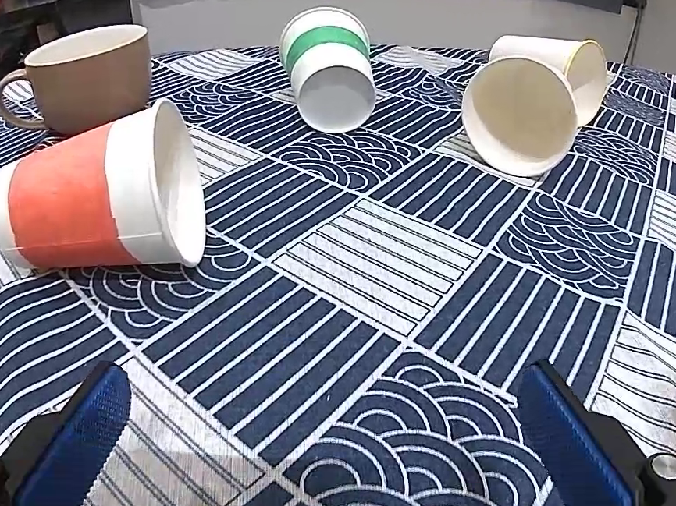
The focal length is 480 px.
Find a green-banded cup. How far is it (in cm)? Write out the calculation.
Pixel: (329, 74)
Edge pixels: (289, 80), (371, 59)
Span in pixels = √((371 - 289)² + (80 - 59)²) = 85 px
Physical span ≈ 5.8 cm
Distance = focal length · physical span / span in pixels = 480 · 5.8 / 85 = 32.8 cm
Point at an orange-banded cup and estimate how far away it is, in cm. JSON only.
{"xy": [97, 203], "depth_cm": 17.5}
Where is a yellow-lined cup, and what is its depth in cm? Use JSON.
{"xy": [581, 66], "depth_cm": 33.1}
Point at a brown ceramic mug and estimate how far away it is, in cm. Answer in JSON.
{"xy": [89, 78], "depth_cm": 29.4}
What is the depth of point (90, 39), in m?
0.343
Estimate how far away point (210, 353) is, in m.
0.178
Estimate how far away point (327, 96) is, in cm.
31.2
